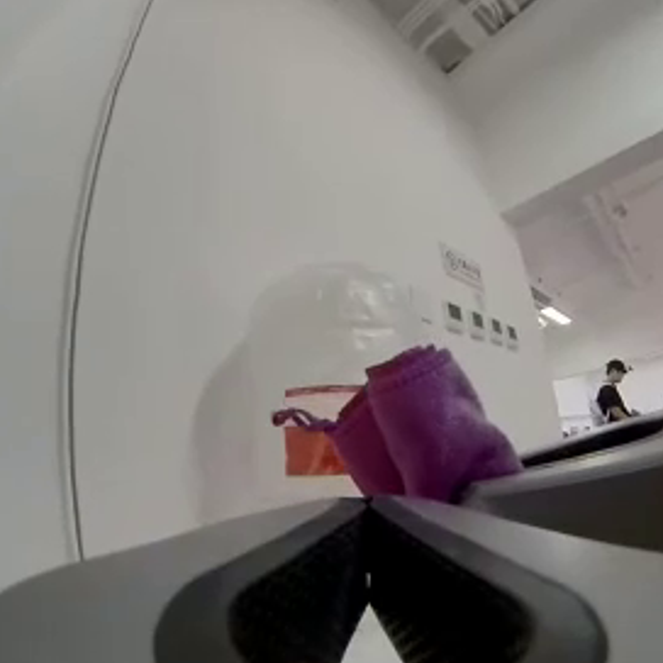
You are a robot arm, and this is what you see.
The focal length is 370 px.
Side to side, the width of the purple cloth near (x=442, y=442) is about 1.6 in.
